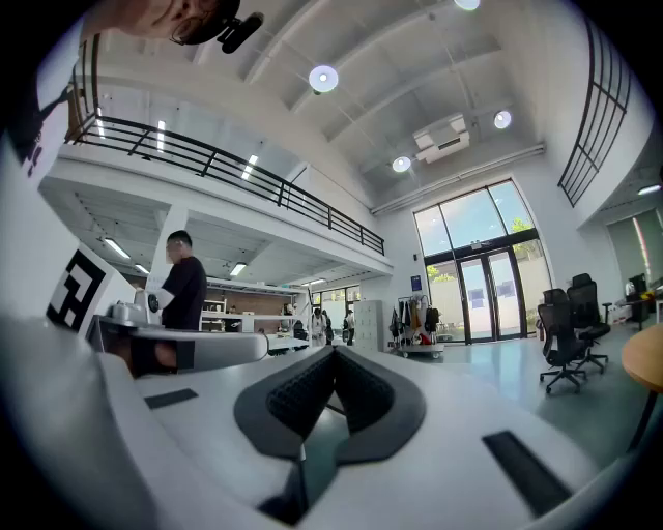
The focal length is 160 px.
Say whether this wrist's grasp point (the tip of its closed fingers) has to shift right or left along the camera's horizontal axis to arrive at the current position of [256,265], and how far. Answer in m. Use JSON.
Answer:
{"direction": "left", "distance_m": 2.204}

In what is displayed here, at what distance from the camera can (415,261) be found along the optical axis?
4552 millimetres

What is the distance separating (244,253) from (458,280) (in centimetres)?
577.7

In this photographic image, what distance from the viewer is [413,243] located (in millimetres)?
4702

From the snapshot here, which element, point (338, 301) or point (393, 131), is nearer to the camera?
point (393, 131)

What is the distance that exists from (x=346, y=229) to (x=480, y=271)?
3.98 meters

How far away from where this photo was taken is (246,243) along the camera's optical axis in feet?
9.65

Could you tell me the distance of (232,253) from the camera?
10.645 feet

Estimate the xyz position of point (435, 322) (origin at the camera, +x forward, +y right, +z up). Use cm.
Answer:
(354.3, 263.2, -146.6)

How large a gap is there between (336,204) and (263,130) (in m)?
2.74

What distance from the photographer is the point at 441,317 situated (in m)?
3.98

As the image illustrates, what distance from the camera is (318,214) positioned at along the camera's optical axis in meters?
3.34

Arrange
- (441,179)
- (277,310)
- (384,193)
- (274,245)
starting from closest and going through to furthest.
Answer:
(274,245), (441,179), (384,193), (277,310)

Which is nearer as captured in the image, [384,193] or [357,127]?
[357,127]

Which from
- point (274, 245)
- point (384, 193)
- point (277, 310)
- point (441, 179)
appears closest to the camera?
point (274, 245)

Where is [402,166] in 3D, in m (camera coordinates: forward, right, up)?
(3.747, 1.897, 2.855)

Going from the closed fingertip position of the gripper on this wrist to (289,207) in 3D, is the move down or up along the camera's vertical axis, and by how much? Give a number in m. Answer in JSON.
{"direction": "up", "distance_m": 1.207}

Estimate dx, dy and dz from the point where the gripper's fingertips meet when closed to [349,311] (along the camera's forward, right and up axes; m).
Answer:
(5.919, 0.573, -1.714)

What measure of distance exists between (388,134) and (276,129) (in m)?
3.22

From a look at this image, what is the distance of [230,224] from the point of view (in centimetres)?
186.7

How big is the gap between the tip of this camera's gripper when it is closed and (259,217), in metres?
2.45

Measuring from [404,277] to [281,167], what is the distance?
530.9cm

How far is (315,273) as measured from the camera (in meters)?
4.75

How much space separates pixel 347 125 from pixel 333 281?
5573 mm

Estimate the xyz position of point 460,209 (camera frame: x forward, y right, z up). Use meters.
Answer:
(3.976, 3.962, 1.816)

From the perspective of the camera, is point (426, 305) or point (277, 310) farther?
point (277, 310)

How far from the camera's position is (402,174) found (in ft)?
16.05
